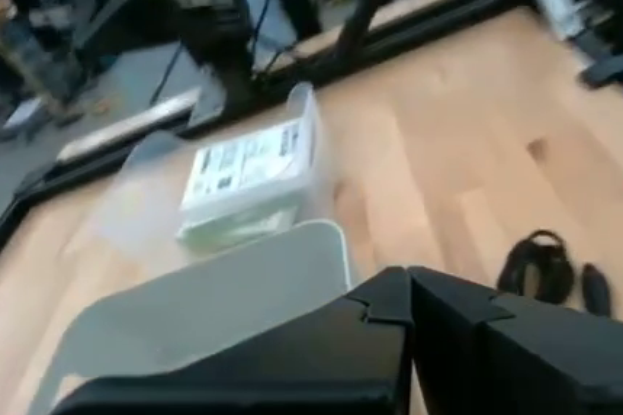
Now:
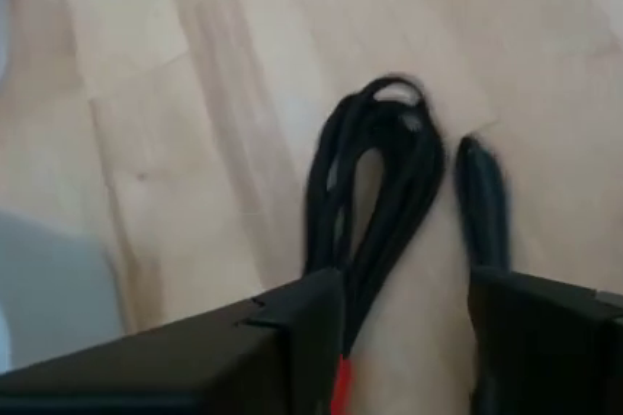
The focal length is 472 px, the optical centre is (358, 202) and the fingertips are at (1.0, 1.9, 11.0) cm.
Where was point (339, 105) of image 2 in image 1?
[514, 246]
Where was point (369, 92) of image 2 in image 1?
[531, 237]
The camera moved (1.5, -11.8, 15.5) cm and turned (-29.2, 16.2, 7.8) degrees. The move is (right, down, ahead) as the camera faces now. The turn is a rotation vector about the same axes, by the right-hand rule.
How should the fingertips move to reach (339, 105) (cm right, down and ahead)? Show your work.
In image 1: (514, 246)
Lens distortion: small
With the camera's turn undone = (514, 246) rotated by (29.2, -16.2, -7.8) degrees = (368, -18)
Parallax in y = -18 - 105 = -123 px
Pixels from centre = -18 - 202 = -220 px
Depth = (focal length * move down - pixels from centre * move ahead) / parallax = (472 * (-11.8) - (-220) * 15.5) / (-123) = (-5569.6 - (-3410)) / (-123) = -2159.6 / (-123) = 17.6 cm
Right of the camera = (x - centre x) * depth / focal length = (339 - 358) * 17.6 / 472 = -0.7 cm
Down from the camera = (y - centre y) * depth / focal length = (105 - 202) * 17.6 / 472 = -3.6 cm
From the fingertips = (right, down, depth) - fingertips = (-0.7, -3.6, 17.6) - (1.0, 1.9, 11.0) = (-1.7, -5.5, 6.6) cm
Is that point where the fingertips would close? no
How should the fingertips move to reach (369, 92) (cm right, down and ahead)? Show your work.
In image 1: (531, 237)
Lens distortion: small
With the camera's turn undone = (531, 237) rotated by (29.2, -16.2, -7.8) degrees = (384, -29)
Parallax in y = -29 - 92 = -121 px
Pixels from centre = -29 - 202 = -231 px
Depth = (focal length * move down - pixels from centre * move ahead) / parallax = (472 * (-11.8) - (-231) * 15.5) / (-121) = (-5569.6 - (-3580.5)) / (-121) = -1989.1 / (-121) = 16.4 cm
Right of the camera = (x - centre x) * depth / focal length = (369 - 358) * 16.4 / 472 = 0.4 cm
Down from the camera = (y - centre y) * depth / focal length = (92 - 202) * 16.4 / 472 = -3.8 cm
From the fingertips = (right, down, depth) - fingertips = (0.4, -3.8, 16.4) - (1.0, 1.9, 11.0) = (-0.6, -5.7, 5.4) cm
Is that point where the fingertips would close? no
